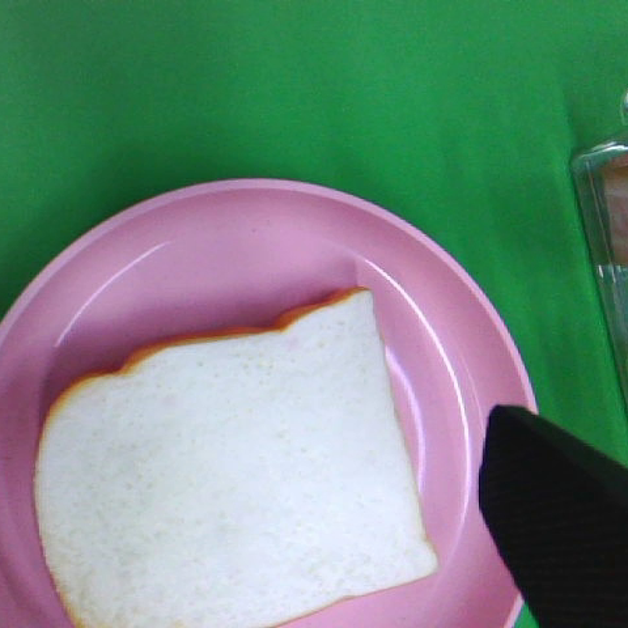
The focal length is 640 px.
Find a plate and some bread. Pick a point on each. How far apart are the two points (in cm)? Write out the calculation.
Plate: pixel (221, 254), depth ~ 24.1 cm
Bread: pixel (225, 483), depth ~ 21.6 cm
Offset across the image ~ 7.8 cm
Depth offset = 24.1 - 21.6 = 2.5 cm
Total distance = sqrt(offset across the image**2 + depth offset**2) = sqrt(7.8**2 + 2.5**2) = 8.2 cm
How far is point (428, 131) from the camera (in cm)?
27.5
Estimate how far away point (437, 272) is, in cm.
24.2
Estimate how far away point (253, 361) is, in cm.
22.0
